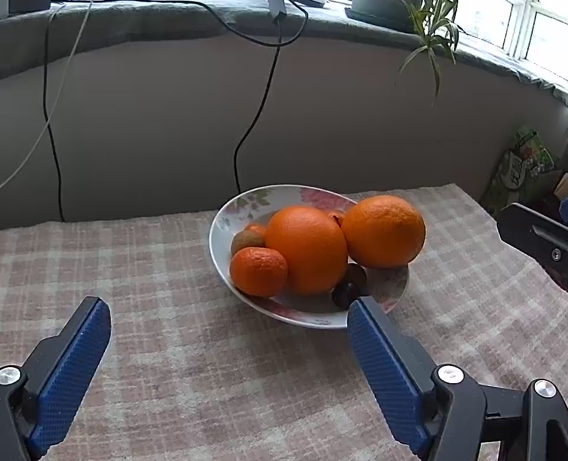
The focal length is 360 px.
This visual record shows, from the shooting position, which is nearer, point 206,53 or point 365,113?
point 206,53

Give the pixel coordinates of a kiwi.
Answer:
[244,241]

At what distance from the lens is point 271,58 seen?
1.413 feet

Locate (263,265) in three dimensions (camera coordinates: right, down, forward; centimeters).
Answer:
(-1.4, 2.3, 24.4)

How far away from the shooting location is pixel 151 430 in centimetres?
19.6

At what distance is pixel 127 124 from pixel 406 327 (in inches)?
15.12

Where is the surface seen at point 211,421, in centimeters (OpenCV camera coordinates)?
(-4.3, 12.5, 21.1)

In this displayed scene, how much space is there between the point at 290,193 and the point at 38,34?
0.337m

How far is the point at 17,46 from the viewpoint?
28.6cm

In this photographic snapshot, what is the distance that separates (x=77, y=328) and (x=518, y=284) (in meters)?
0.450

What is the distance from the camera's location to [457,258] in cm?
39.4

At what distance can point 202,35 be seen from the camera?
1.235ft

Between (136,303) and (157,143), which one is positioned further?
(157,143)

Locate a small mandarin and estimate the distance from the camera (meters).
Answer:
(260, 271), 0.244 meters

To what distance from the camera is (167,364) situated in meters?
0.236

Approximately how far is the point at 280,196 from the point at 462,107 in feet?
1.612

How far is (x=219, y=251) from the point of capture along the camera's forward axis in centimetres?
29.3

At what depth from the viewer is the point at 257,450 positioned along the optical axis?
201mm

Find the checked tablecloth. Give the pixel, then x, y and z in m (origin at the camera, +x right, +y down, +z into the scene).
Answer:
(178, 402), at (-0.066, 0.116, 0.216)

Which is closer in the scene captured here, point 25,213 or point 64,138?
point 64,138
